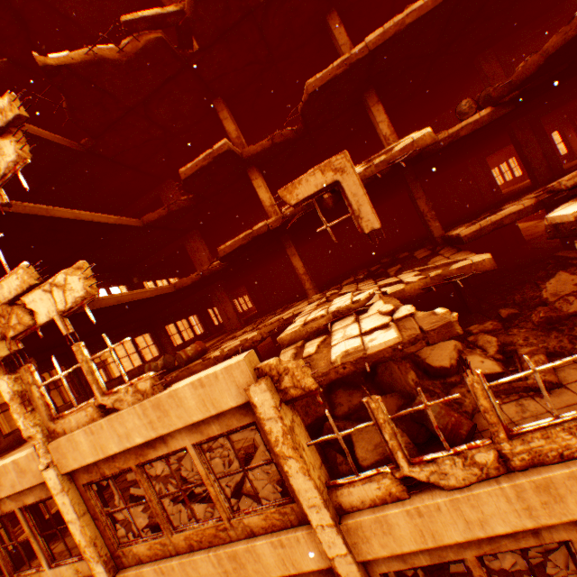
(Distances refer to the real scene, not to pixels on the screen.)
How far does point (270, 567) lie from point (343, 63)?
1208cm

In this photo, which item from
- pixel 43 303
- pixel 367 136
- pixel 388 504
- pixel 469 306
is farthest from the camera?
pixel 367 136

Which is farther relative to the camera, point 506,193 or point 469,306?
point 506,193

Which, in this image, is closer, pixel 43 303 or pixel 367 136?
pixel 43 303

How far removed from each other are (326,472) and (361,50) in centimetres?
1067

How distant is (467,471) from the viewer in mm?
4098

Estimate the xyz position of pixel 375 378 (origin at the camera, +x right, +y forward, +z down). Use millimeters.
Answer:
(2099, 6961, 2164)

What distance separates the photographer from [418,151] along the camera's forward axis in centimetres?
692

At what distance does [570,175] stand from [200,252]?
14222 mm

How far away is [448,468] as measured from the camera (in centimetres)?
414

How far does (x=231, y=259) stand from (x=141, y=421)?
7045mm

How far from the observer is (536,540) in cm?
402

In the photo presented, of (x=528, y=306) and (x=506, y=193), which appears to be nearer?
(x=528, y=306)

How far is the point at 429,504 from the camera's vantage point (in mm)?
4176

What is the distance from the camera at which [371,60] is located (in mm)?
8633

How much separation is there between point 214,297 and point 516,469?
45.2 ft

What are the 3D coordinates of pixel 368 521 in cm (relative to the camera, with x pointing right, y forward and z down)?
(122, 443, 358)

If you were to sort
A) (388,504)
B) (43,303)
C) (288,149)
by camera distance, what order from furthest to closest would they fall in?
(288,149) → (43,303) → (388,504)

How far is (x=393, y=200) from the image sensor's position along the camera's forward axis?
1752 centimetres

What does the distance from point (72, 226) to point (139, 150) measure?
4.69 meters

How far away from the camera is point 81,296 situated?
5.37 metres

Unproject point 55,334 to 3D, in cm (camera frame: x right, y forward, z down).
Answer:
(-726, 898, 142)

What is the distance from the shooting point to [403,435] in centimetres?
511
